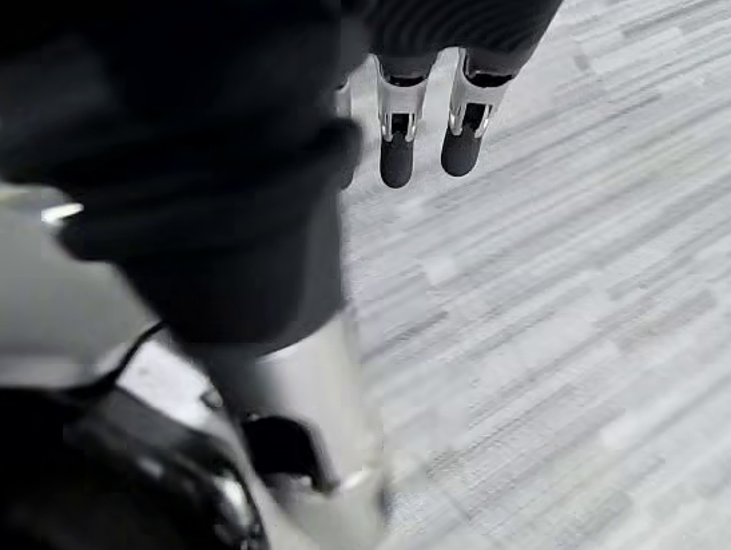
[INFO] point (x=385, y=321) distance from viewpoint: 66 centimetres
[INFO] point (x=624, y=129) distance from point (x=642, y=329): 36 centimetres
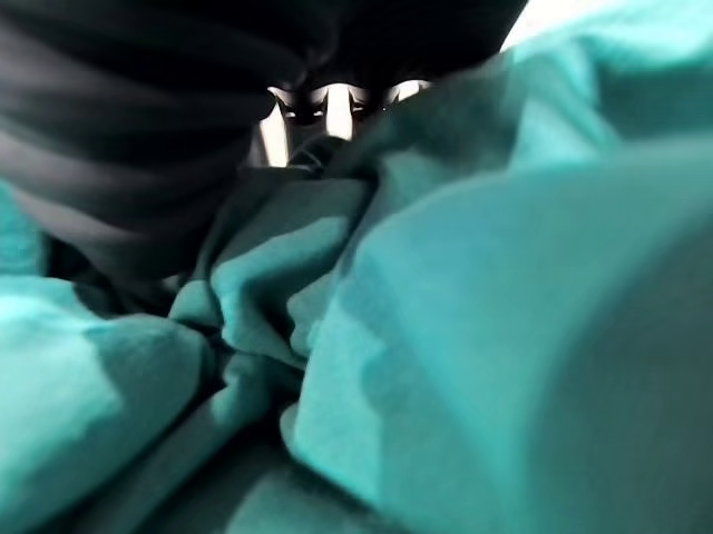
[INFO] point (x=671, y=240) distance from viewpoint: 7 centimetres
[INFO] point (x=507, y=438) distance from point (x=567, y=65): 6 centimetres
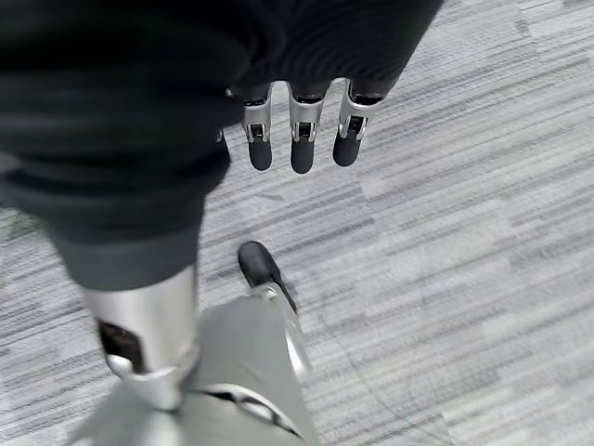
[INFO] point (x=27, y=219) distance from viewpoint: 58 centimetres
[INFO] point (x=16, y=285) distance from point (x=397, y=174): 80 centimetres
